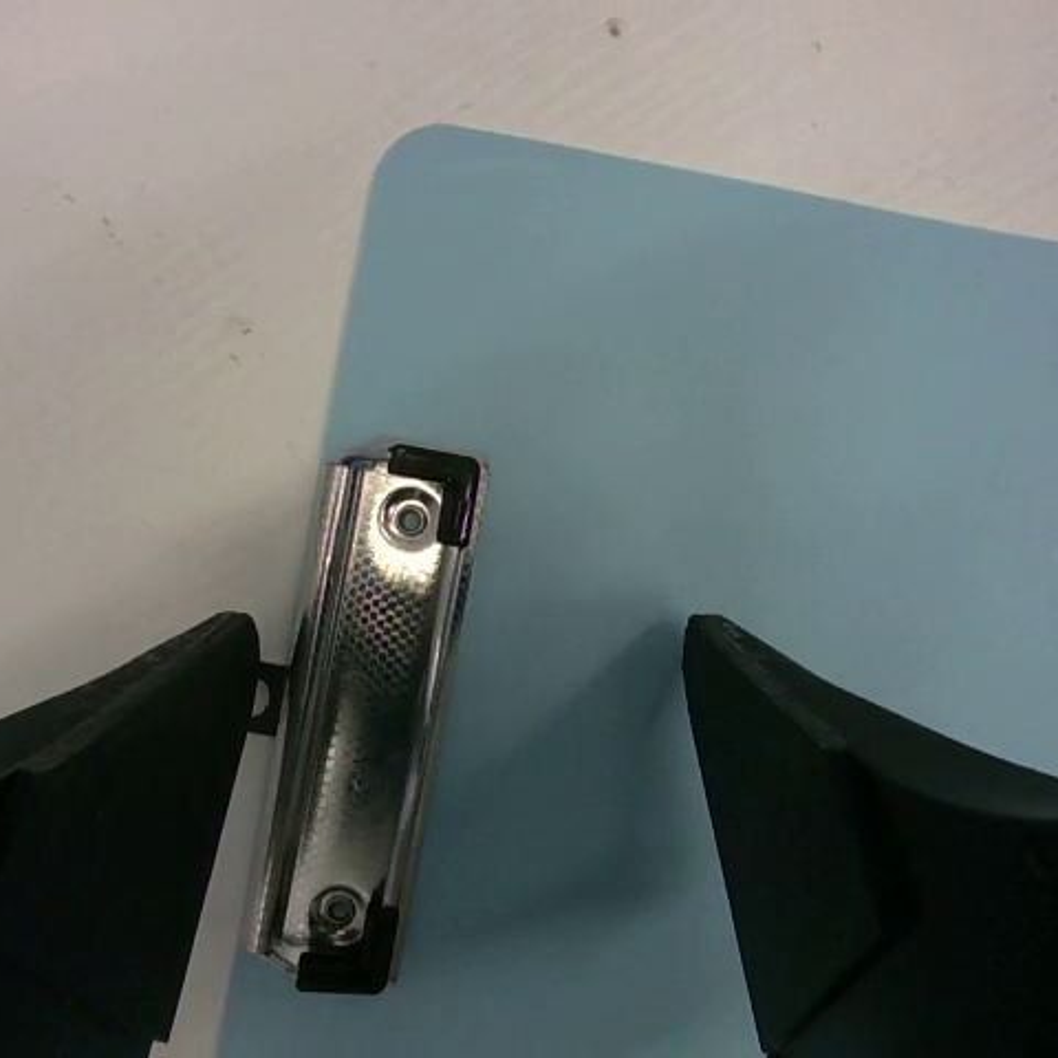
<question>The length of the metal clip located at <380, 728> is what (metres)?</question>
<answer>Around 0.094m</answer>
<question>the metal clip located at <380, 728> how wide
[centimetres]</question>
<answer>Around 2.6cm</answer>
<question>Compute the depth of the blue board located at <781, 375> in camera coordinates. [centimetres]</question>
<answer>Around 15.5cm</answer>
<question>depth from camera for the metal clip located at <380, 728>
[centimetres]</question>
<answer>Around 14.5cm</answer>
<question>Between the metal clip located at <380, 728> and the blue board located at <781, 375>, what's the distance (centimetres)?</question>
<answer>Around 9.4cm</answer>
